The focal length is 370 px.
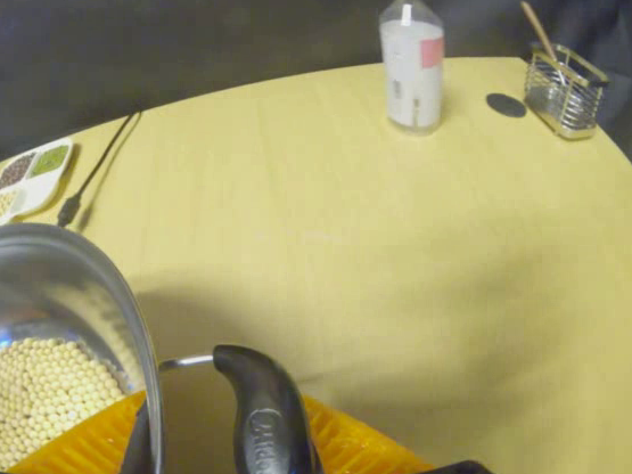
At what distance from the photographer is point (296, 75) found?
0.491 meters

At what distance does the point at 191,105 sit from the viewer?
47.8cm

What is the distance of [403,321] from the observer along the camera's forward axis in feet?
0.887

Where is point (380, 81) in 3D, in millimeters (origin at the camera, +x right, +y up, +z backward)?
(102, 238, -462)

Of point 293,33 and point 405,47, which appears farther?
point 293,33

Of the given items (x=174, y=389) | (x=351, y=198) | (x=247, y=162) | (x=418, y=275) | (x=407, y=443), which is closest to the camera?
(x=407, y=443)

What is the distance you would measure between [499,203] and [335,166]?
172mm

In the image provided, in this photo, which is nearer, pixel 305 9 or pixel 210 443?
pixel 210 443

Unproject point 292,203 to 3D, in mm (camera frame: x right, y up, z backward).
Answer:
(-22, 36, -349)

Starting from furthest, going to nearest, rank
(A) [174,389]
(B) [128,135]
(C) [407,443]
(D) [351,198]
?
(B) [128,135], (D) [351,198], (A) [174,389], (C) [407,443]

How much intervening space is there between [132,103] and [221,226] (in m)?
0.315

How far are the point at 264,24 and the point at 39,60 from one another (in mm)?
325

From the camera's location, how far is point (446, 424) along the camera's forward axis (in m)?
0.220

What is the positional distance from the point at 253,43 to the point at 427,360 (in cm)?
46.5

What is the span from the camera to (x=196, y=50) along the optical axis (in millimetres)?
422

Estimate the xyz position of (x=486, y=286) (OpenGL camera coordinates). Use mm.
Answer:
(145, -44, -280)

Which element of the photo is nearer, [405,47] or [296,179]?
[405,47]

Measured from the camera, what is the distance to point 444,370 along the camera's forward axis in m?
0.244

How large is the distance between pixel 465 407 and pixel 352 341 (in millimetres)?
107

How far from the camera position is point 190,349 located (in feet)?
0.880

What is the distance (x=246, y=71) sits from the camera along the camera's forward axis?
1.544ft

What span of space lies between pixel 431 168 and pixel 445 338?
0.630ft

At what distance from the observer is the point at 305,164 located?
1.243ft
